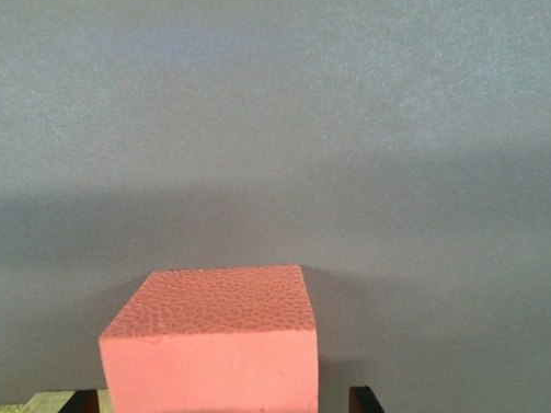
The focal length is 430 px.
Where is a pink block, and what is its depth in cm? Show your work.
Location: (210, 366)
Edge pixels: (108, 387), (316, 382)
Size in the image = sqrt((316 - 108)^2 + (387 - 382)^2) = 208 px
Real size ≈ 6.0 cm
Distance from the camera = focal length * real size / size in the image = 430 * 6.0 / 208 = 12.4 cm
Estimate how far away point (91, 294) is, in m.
0.176
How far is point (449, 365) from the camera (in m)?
0.176
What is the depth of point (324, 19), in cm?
14.8
